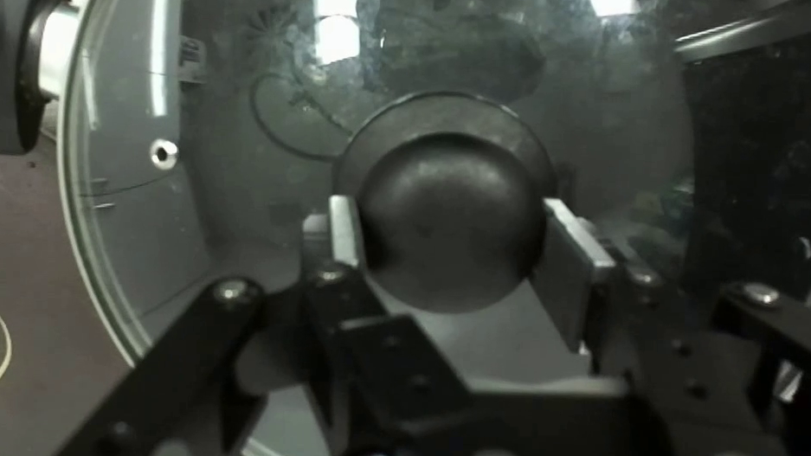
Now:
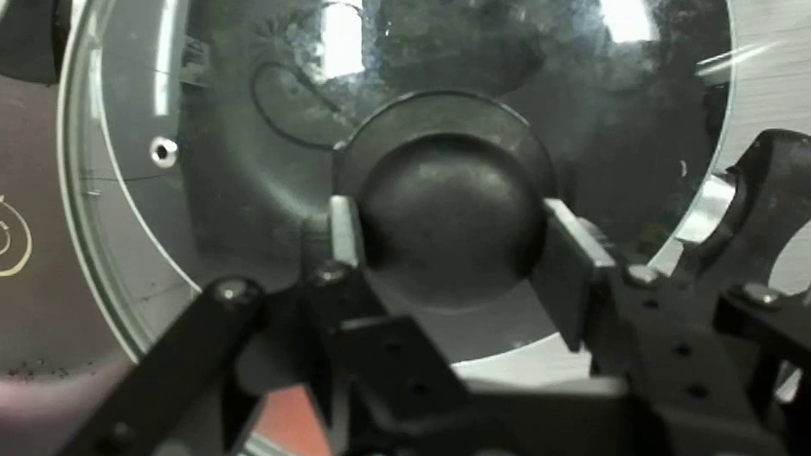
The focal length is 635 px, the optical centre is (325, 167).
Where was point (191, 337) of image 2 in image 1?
on the gripper
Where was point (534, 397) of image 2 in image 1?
on the gripper
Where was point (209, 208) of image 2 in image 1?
moved
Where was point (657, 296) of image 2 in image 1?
on the gripper
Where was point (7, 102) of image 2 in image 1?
out of view
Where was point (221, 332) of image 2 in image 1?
on the gripper
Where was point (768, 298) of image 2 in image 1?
on the gripper
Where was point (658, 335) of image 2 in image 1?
on the gripper
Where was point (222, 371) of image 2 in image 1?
on the gripper
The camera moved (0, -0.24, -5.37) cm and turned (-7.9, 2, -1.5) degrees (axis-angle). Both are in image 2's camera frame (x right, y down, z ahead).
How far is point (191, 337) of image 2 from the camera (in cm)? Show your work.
Same point in image 1: it moves with the camera, so can't triangulate
Estimated depth ~ 10.5 cm
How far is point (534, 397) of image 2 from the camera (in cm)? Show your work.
Same point in image 1: it moves with the camera, so can't triangulate
Estimated depth ~ 9.6 cm
